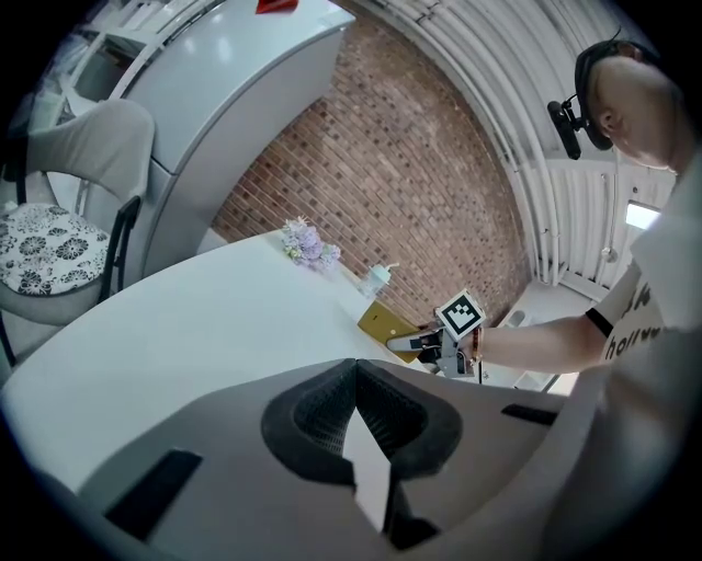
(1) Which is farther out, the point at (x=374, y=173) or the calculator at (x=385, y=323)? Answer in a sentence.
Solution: Given the point at (x=374, y=173) and the calculator at (x=385, y=323), the farther one from the lens is the point at (x=374, y=173).
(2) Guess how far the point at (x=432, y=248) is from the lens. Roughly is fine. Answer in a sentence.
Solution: The picture puts the point at (x=432, y=248) at a depth of 52 inches.
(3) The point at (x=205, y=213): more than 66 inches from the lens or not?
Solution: No
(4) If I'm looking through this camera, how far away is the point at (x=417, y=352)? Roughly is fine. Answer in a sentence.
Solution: In camera coordinates, the point at (x=417, y=352) has a depth of 13 inches.
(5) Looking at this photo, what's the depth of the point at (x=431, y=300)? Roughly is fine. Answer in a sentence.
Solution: The range from the camera to the point at (x=431, y=300) is 60 inches.
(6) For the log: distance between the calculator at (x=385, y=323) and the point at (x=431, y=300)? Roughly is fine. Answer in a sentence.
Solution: The straight-line distance between the calculator at (x=385, y=323) and the point at (x=431, y=300) is 54 inches.
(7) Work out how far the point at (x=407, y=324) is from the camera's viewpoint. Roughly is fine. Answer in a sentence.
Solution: The camera is separated from the point at (x=407, y=324) by 13 inches.
